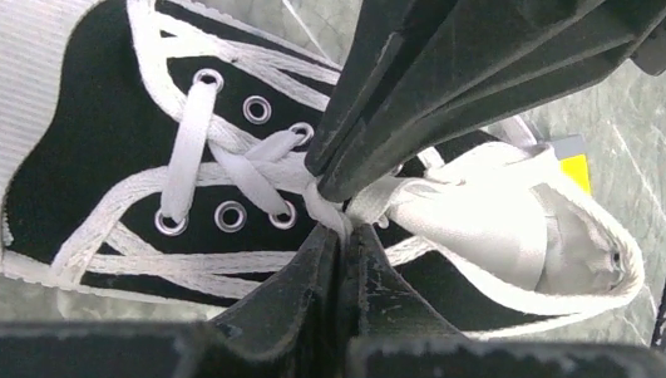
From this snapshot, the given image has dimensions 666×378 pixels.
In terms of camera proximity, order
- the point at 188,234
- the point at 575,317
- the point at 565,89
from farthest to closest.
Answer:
the point at 575,317, the point at 188,234, the point at 565,89

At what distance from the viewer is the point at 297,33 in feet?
0.71

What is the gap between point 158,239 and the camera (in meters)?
0.15

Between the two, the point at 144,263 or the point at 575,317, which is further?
the point at 575,317

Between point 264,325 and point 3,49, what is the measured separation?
0.11 m

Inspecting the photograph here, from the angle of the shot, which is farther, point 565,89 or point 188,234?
point 188,234

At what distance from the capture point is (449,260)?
164mm

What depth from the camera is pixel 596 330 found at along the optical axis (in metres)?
0.30

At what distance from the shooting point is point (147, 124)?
15.0cm

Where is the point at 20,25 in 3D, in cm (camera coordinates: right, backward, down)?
(-7.9, -14.1, -4.2)

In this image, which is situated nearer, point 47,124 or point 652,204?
point 47,124

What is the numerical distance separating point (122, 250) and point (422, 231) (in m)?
0.08

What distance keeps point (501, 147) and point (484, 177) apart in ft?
0.04

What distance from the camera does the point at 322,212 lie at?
0.15 meters

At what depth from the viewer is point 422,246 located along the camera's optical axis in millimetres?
162

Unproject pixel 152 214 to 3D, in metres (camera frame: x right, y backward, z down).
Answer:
(-0.047, -0.147, 0.007)

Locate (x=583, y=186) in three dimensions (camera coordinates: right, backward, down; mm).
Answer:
(125, -261, -1)

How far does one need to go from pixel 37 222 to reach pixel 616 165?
0.969 feet

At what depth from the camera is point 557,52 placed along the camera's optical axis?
10.8cm

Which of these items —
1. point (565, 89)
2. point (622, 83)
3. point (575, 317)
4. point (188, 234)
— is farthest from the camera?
point (622, 83)

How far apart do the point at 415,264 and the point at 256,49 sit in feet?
0.27

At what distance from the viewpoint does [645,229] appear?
0.32 metres

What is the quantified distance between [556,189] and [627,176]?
0.17 metres
